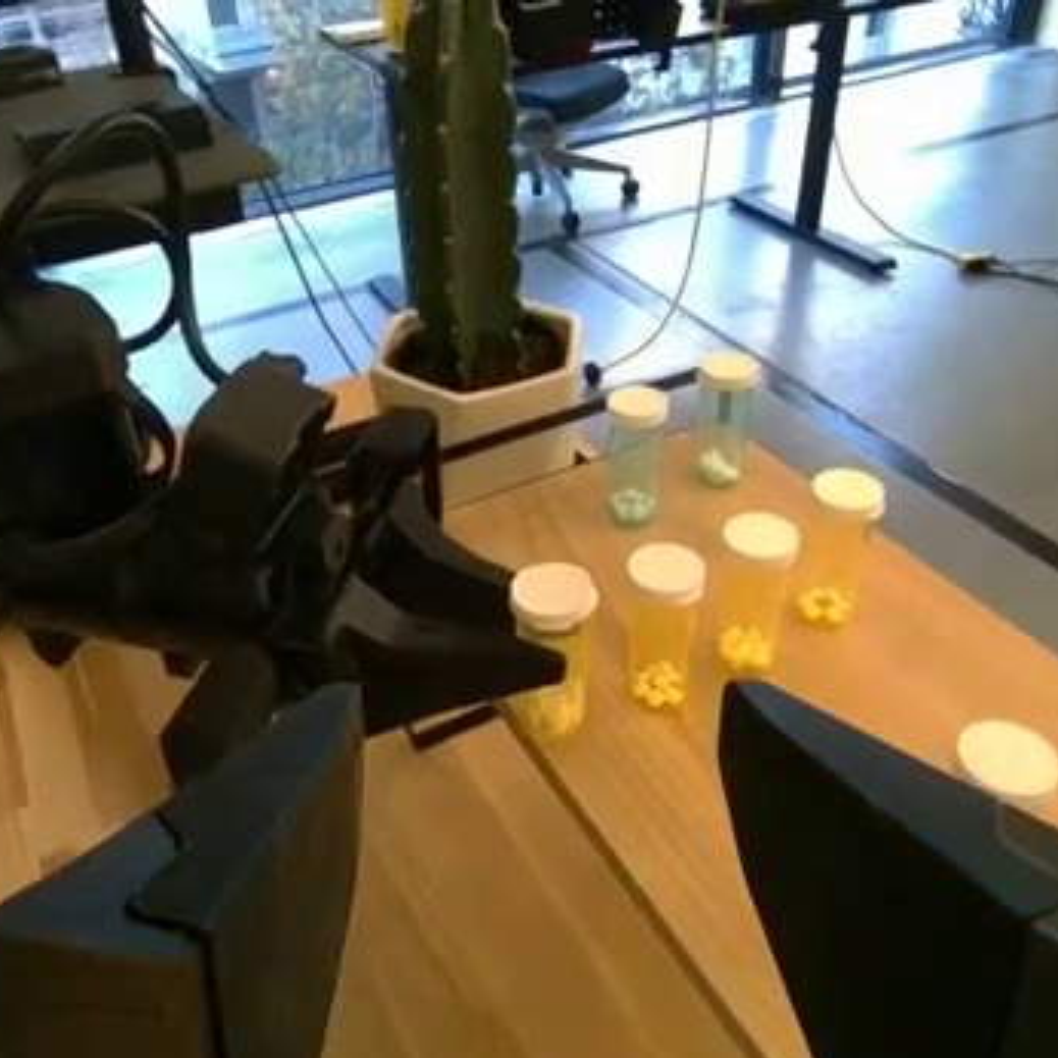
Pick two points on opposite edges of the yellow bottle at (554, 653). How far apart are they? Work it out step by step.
True size ≈ 6.5 cm
Endpoints: (554, 564), (554, 738)
Size in pixels = 738 − 564 = 174 px
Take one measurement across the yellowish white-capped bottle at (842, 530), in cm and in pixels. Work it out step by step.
True size ≈ 6.5 cm
Endpoints: (827, 626), (852, 469)
Size in pixels = √((852 − 827)² + (626 − 469)²) = 159 px
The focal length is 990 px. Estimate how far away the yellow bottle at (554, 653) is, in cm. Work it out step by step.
Distance = focal length × true size ÷ size in pixels = 990 × 6.5 ÷ 174 = 37.0 cm
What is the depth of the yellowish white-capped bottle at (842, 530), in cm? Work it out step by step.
Distance = focal length × true size ÷ size in pixels = 990 × 6.5 ÷ 159 = 40.5 cm
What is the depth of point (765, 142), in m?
3.770
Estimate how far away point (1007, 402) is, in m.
2.336
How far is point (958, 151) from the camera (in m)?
3.682
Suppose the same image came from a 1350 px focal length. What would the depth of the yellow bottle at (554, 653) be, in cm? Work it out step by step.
Distance = focal length × true size ÷ size in pixels = 1350 × 6.5 ÷ 174 = 50.4 cm
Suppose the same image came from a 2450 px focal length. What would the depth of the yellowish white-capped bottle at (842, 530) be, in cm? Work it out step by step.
Distance = focal length × true size ÷ size in pixels = 2450 × 6.5 ÷ 159 = 100.2 cm
